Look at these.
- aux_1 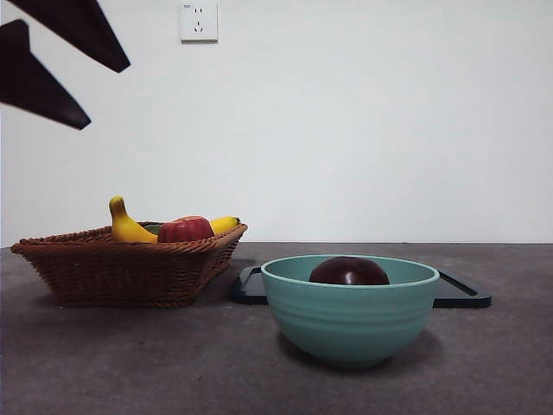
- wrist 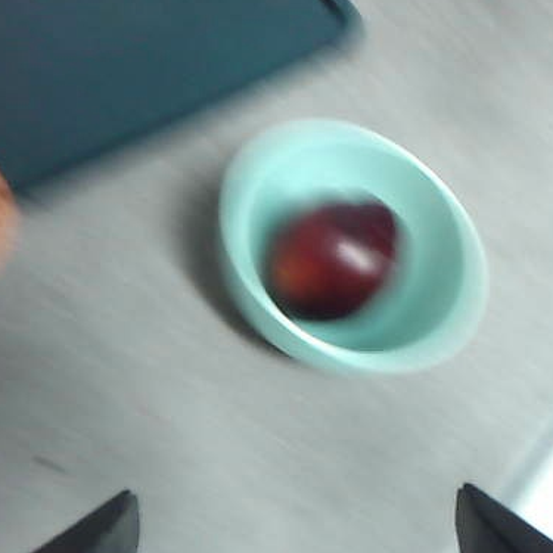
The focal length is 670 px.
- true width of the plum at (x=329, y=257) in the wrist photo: 6 cm
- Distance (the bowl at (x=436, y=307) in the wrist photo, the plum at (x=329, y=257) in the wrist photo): 6 cm
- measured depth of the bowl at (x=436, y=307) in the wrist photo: 32 cm
